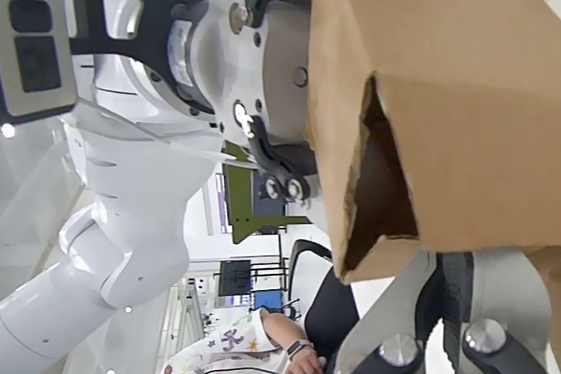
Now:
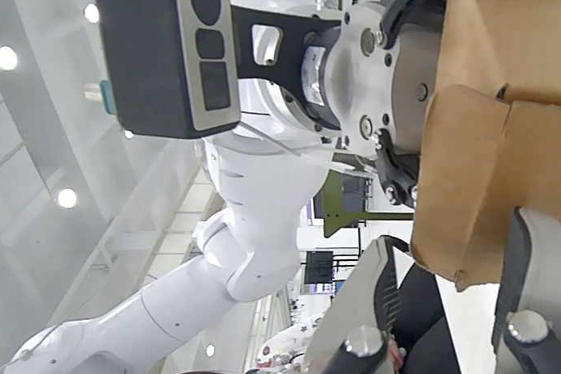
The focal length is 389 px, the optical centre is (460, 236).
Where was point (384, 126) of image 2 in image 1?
[256, 113]
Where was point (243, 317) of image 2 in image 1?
[148, 336]
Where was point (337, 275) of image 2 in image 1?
[256, 285]
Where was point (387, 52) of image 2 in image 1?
[255, 30]
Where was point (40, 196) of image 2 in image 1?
out of view
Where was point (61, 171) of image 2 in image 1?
out of view
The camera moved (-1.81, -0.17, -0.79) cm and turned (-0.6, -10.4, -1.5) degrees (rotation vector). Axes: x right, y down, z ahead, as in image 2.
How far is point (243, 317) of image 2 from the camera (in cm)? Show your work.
Same point in image 1: (148, 336)
Lens distortion: too large to triangulate
Depth by eye: about 545.7 cm
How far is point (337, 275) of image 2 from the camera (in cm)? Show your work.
Same point in image 1: (256, 285)
Lens distortion: small
Corrected for the turn = (256, 285) rotated by (0.6, 10.4, 1.5) degrees = (338, 273)
Shift in y = 273 - 275 = -2 px, too small to triangulate
Depth by eye: about 561.0 cm
